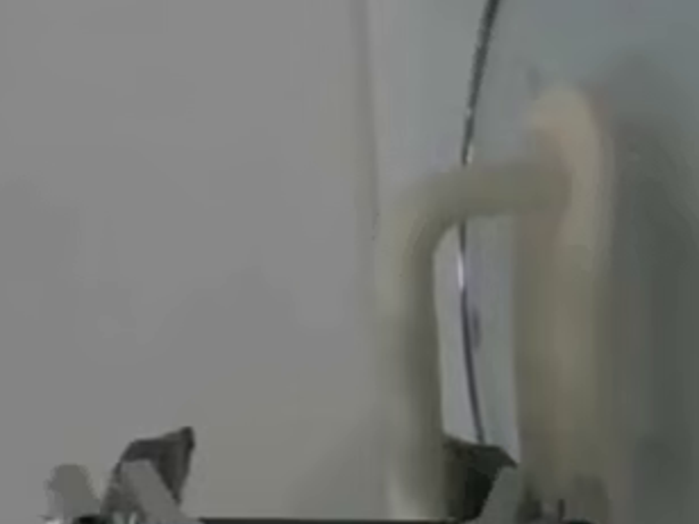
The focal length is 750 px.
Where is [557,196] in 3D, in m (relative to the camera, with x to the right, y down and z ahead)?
(0.055, -0.017, 0.204)

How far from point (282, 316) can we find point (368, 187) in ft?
0.358

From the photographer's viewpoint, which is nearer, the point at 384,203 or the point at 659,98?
the point at 659,98

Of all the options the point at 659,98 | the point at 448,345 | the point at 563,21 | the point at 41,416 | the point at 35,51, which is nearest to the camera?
the point at 659,98

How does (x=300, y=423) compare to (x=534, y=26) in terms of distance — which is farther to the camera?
(x=300, y=423)

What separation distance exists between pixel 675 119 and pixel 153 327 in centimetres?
41.8

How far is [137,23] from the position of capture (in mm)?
481

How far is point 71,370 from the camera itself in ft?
1.706

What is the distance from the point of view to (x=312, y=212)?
51.6 centimetres

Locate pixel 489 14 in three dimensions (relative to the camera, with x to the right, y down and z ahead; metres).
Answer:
(0.046, -0.083, 0.256)

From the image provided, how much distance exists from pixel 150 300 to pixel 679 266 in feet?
1.339

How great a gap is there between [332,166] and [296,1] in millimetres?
111

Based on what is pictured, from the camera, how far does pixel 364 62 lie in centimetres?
49.3

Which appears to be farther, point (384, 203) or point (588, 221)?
point (384, 203)

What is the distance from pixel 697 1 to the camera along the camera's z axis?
15.6 cm

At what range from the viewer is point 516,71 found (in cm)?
24.3

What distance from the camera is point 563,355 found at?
0.201m

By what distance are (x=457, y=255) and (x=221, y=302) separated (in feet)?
0.799

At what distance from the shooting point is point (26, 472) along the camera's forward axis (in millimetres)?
531

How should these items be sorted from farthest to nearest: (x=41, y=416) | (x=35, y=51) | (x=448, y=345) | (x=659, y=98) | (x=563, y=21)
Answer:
(x=41, y=416)
(x=35, y=51)
(x=448, y=345)
(x=563, y=21)
(x=659, y=98)

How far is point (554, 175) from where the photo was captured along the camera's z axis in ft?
0.674

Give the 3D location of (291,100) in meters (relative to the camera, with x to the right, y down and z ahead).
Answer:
(-0.040, -0.108, 0.501)

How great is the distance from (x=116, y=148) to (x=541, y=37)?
0.344m
